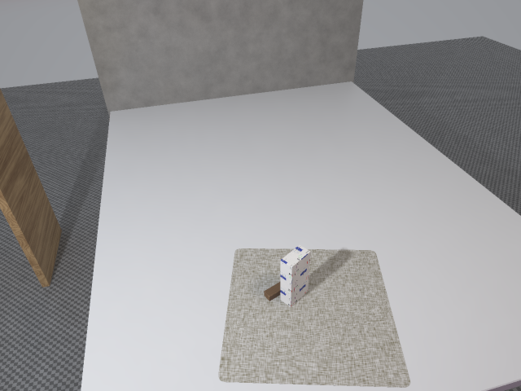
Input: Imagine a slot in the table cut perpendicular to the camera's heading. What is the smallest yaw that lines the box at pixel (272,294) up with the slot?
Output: about 36°
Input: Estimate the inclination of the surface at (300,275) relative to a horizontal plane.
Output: about 90°
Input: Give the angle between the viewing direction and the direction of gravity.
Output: about 53°
